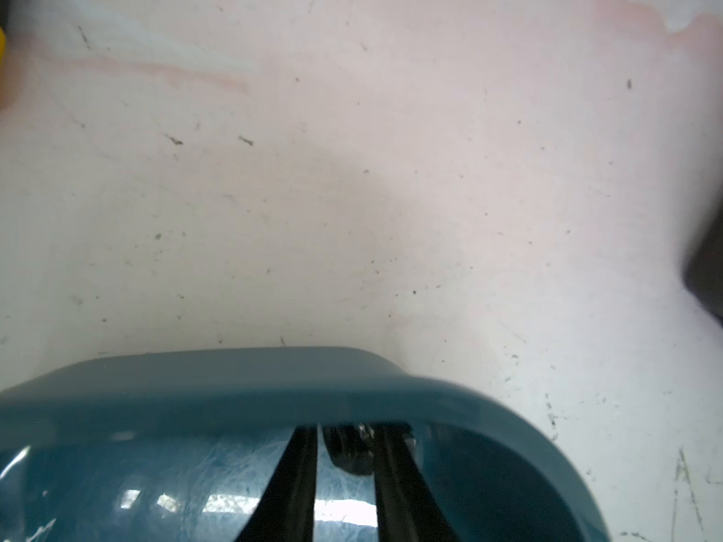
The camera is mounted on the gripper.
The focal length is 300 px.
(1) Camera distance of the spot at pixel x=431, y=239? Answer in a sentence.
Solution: Looking through the camera, the spot at pixel x=431, y=239 is about 12.0 cm away.
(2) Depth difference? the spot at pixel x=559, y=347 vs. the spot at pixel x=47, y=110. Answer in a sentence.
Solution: The depth of the spot at pixel x=559, y=347 exceeds that of the spot at pixel x=47, y=110 by 4.9 cm.
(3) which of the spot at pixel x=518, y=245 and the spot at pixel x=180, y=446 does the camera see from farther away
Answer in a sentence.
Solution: Depth comparison of the spot at pixel x=518, y=245 and the spot at pixel x=180, y=446: the farther is the spot at pixel x=518, y=245.
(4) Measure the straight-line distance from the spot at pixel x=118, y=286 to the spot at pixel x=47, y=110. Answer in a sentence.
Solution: From the spot at pixel x=118, y=286 to the spot at pixel x=47, y=110 it is 5.4 cm.
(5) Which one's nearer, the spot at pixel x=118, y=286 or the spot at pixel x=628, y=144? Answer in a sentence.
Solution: Of the spot at pixel x=118, y=286 and the spot at pixel x=628, y=144, the one in front from the camera's view is the spot at pixel x=118, y=286.
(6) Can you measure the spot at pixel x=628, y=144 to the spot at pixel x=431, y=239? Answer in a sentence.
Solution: A straight line from the spot at pixel x=628, y=144 to the spot at pixel x=431, y=239 would be 10.3 cm long.
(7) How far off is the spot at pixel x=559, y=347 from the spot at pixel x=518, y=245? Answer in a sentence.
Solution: The distance of the spot at pixel x=518, y=245 from the spot at pixel x=559, y=347 is about 4.6 cm.
